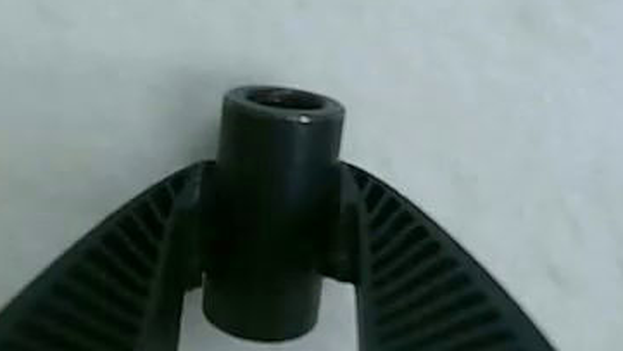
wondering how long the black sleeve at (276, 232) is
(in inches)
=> 1.5
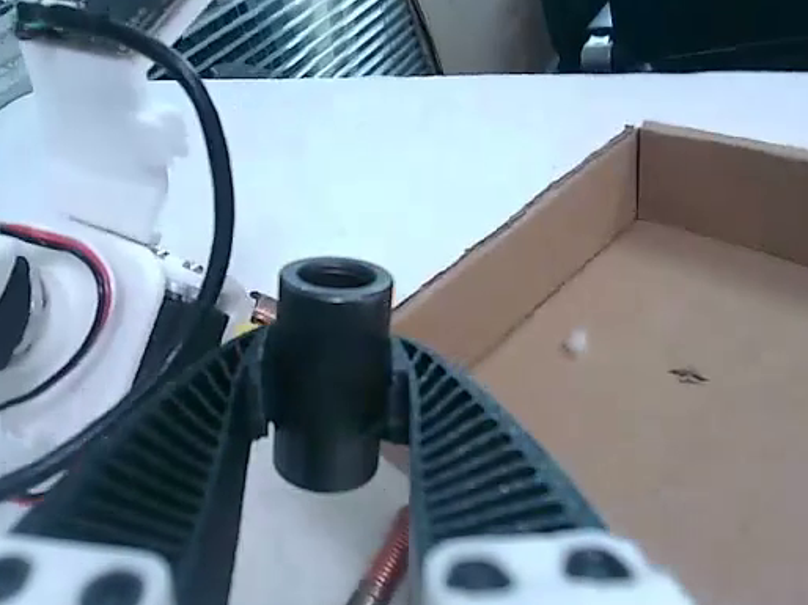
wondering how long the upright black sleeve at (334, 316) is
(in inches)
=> 1.5
